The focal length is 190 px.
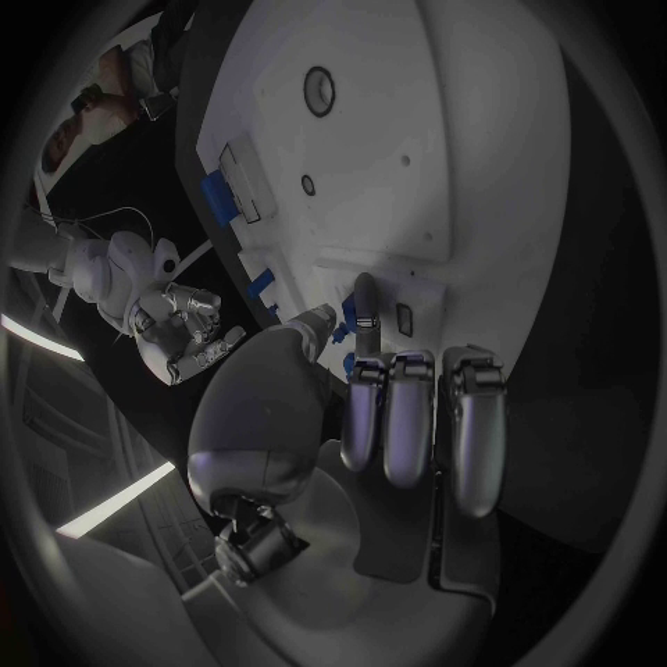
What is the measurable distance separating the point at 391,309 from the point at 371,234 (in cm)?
4.5

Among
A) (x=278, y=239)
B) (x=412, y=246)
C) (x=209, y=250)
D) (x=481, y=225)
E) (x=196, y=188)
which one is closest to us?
(x=481, y=225)

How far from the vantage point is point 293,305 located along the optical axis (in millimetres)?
245

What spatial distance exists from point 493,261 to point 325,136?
0.100m

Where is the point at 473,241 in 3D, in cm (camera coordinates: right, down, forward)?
(6.5, -3.6, 7.0)

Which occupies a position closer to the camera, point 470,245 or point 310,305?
point 470,245

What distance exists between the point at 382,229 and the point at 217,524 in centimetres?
158.5

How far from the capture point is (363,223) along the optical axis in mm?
101

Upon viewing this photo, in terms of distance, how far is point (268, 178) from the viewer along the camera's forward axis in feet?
0.466

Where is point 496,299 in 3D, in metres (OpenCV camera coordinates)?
(0.084, -0.015, 0.076)

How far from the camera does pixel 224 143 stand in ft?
0.483

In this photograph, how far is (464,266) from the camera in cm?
8.1

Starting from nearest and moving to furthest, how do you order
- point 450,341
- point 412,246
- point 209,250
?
point 412,246 → point 450,341 → point 209,250

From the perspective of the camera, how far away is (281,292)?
251 mm

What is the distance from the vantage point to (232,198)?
0.195 m

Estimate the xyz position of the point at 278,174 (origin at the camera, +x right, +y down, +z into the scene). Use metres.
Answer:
(-0.048, -0.109, 0.131)

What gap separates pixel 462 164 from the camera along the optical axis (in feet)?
0.179

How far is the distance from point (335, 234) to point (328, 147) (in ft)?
0.155

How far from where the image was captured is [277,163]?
0.406ft

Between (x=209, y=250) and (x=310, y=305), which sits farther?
(x=209, y=250)

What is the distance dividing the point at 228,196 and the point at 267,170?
9.7cm

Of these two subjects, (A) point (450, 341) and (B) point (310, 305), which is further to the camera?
(B) point (310, 305)

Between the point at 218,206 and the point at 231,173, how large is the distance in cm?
6.8
